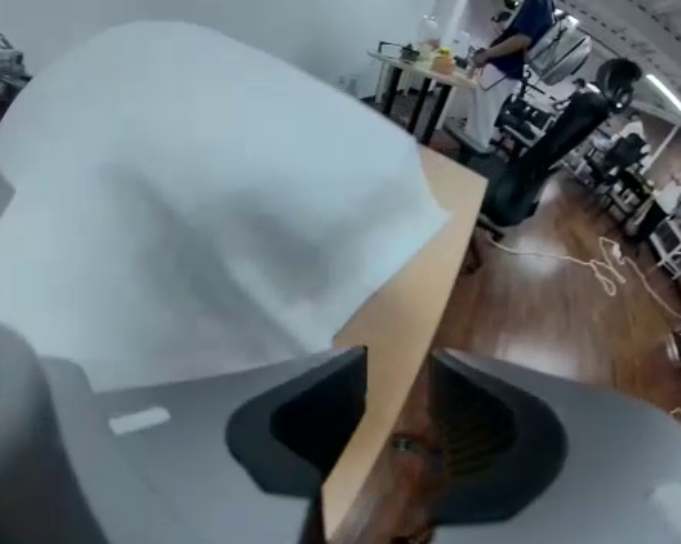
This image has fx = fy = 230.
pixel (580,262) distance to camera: 1.33 metres
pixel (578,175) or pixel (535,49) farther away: pixel (578,175)
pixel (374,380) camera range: 0.17 metres
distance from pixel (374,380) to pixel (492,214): 1.03 metres
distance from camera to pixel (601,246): 1.50 metres
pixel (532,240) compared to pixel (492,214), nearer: pixel (492,214)
